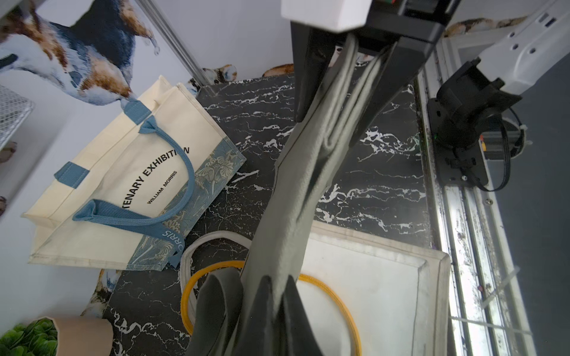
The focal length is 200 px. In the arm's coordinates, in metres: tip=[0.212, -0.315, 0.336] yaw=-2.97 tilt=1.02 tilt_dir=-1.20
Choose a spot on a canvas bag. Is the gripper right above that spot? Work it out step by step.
Canvas bag: pixel (129, 171)
Where the gripper would land: (279, 286)
Gap right in the picture ≈ -0.315 m
Gap up in the picture ≈ 0.176 m
Picture right, in the arm's axes = (cos(yaw), sin(yaw)) = (cos(-2.97), sin(-2.97)) = (-0.985, -0.171)
Picture up, in the arm's axes = (-sin(yaw), cos(yaw)) = (0.171, -0.985)
Move = gap right * picture right + gap up * picture up = -0.315 * (-0.985, -0.171) + 0.176 * (0.171, -0.985) = (0.340, -0.119) m
Target = tip + move = (0.212, -0.315) + (0.340, -0.119) = (0.552, -0.434) m
Distance to move = sqrt(0.340^2 + (-0.119)^2) = 0.360 m
Lined up (within 0.02 m)? 0.360 >= 0.02, so no
